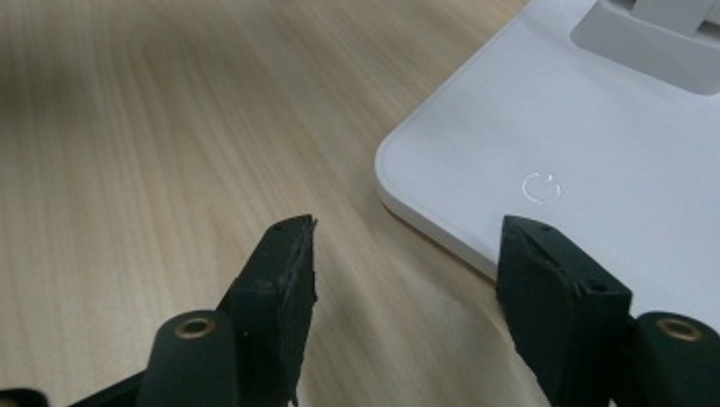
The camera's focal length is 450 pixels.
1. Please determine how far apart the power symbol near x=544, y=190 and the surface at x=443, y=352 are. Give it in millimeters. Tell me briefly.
I get 47 millimetres.
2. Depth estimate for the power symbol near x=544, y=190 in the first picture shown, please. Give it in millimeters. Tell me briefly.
About 109 millimetres.
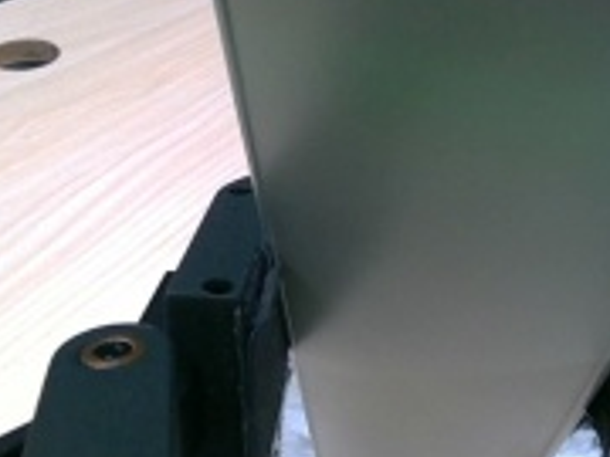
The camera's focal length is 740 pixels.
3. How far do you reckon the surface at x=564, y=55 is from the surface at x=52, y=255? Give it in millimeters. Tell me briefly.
The distance is about 352 millimetres.
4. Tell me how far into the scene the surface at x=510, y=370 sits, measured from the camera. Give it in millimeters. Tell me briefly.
The depth is 85 millimetres.
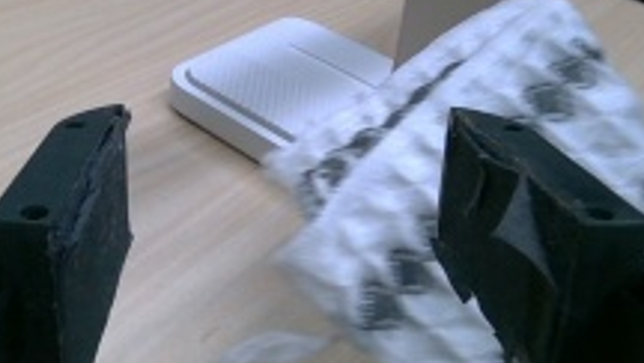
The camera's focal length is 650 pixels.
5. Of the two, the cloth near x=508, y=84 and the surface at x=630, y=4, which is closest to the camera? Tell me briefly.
the cloth near x=508, y=84
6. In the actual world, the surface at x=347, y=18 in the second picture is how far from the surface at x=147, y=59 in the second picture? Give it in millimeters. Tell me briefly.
approx 508 millimetres
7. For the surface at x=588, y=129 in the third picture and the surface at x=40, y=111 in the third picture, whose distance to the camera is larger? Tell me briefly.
It's the surface at x=40, y=111 in the third picture.
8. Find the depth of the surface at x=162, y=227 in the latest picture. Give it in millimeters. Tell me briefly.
Maybe 252 millimetres.
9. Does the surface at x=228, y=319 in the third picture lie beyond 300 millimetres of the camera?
No.
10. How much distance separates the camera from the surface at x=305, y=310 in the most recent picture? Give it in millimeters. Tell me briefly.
It's about 240 millimetres away.
